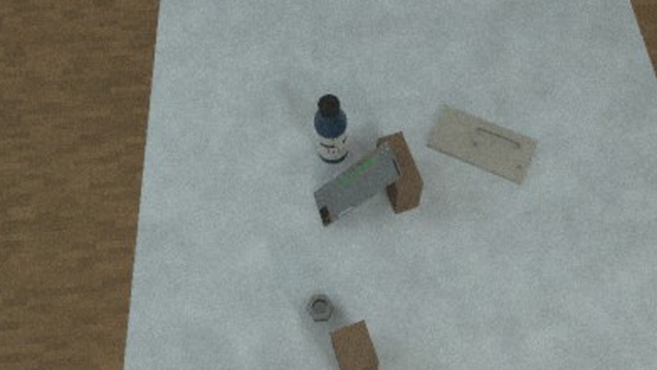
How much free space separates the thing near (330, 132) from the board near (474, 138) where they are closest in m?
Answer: 0.122
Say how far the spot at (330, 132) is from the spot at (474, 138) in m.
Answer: 0.229
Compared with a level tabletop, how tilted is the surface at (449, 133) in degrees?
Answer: 0
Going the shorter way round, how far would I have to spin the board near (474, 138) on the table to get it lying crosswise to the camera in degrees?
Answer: 26
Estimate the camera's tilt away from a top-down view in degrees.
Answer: 23
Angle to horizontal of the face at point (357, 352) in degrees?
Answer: 0
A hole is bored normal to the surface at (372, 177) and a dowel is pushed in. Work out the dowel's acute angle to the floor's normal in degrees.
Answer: 41
